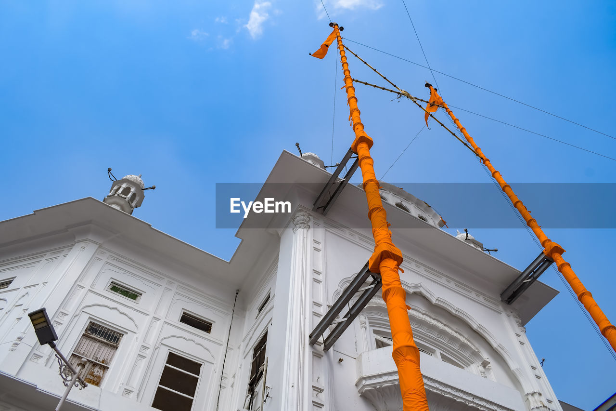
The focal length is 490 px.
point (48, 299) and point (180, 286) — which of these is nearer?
point (48, 299)

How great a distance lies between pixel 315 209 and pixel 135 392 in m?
6.36

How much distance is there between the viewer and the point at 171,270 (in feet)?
49.5

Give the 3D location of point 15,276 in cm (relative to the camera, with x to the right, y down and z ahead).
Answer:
(-810, 196, 1348)

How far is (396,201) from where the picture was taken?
17.2 metres

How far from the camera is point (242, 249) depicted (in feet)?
48.1

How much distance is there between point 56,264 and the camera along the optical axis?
1342cm

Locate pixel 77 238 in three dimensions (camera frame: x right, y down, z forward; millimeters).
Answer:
(-6711, 952, 14164)

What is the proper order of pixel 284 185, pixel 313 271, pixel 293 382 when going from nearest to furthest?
1. pixel 293 382
2. pixel 313 271
3. pixel 284 185

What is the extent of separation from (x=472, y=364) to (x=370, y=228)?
457 cm

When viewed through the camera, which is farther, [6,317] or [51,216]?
[51,216]

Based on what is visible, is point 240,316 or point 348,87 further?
point 240,316

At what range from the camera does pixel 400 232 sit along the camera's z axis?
48.7 feet

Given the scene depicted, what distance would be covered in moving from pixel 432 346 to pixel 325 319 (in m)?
4.55

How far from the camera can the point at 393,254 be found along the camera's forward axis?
714 centimetres

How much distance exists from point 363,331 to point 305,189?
4452 millimetres

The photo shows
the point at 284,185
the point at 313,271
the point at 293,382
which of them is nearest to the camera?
the point at 293,382

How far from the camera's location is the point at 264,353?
11.8m

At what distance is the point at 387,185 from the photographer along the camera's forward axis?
1773 cm

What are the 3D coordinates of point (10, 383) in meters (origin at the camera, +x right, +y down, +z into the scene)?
(-5.89, 3.52, 9.66)

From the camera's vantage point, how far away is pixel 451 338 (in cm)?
1306

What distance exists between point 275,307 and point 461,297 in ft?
19.8

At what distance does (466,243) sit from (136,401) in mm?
10156
